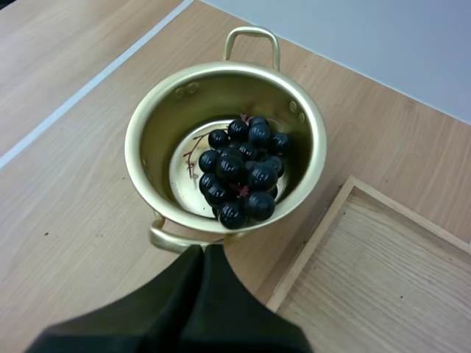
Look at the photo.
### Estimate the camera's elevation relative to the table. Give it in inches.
Around 10.7 inches

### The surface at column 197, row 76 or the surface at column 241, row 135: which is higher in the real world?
The surface at column 197, row 76

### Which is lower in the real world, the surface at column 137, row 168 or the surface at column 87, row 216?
The surface at column 87, row 216

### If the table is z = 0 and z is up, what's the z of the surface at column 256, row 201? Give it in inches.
Around 3.6 inches

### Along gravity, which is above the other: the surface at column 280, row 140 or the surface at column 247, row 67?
The surface at column 247, row 67

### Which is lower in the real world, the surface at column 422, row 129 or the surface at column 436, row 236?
The surface at column 422, row 129

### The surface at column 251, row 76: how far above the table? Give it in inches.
Around 2.5 inches

